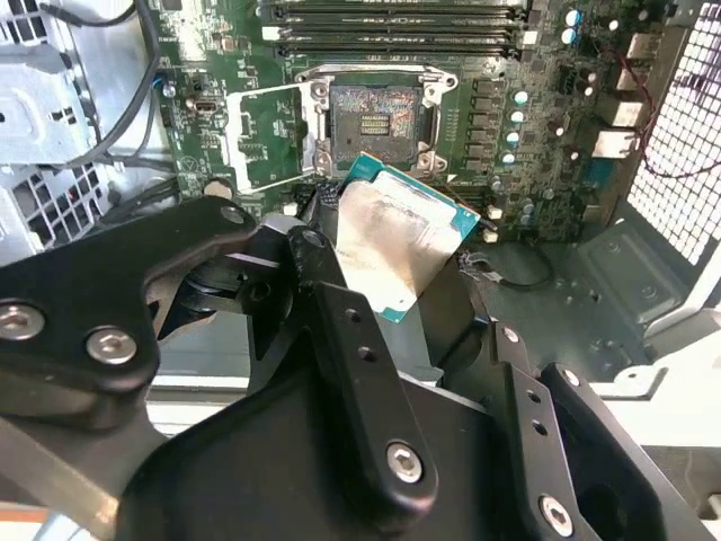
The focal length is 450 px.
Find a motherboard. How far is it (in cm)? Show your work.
Position in the image: (507, 104)
Edge pixels: (163, 121), (644, 121)
Size in the image = 644 − 163 = 481 px
Physical size ≈ 30.3 cm
Depth = focal length × physical size / size in the image = 450 × 30.3 / 481 = 28.3 cm
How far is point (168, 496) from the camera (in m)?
0.051
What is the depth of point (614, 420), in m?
0.101
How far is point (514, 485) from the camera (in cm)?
6.9
